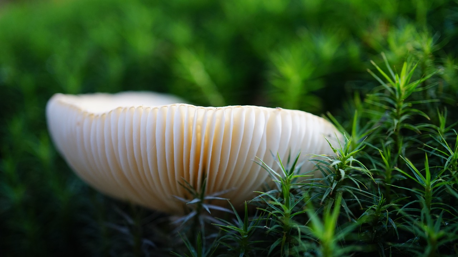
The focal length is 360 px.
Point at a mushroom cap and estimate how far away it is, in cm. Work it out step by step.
Location: (179, 145)
Edge pixels: (53, 140), (330, 149)
Size in pixels = √((330 - 53)² + (149 - 140)²) = 277 px
Real size ≈ 7.0 cm
Distance from the camera = focal length · real size / size in pixels = 360 · 7.0 / 277 = 9.1 cm
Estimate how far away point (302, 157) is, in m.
0.093
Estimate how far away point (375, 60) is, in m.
0.125
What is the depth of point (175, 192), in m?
0.100
